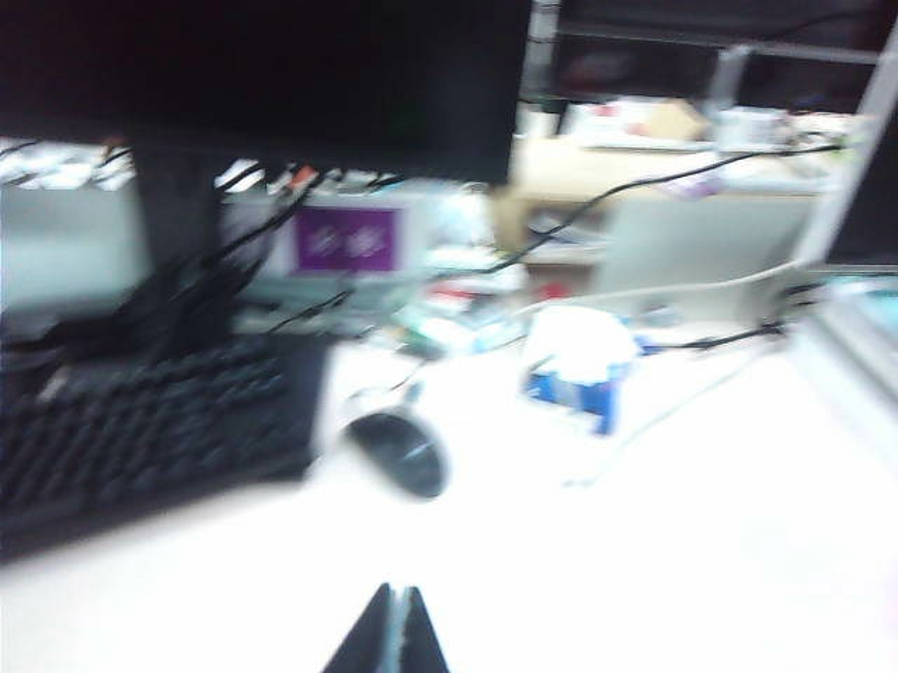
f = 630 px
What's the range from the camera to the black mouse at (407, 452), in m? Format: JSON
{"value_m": 0.53}
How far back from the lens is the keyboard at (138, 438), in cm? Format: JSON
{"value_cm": 49}
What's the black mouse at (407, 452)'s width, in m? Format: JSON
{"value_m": 0.05}
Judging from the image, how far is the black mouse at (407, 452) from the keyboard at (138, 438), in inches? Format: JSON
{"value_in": 8}
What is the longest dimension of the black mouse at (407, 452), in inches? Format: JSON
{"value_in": 4}
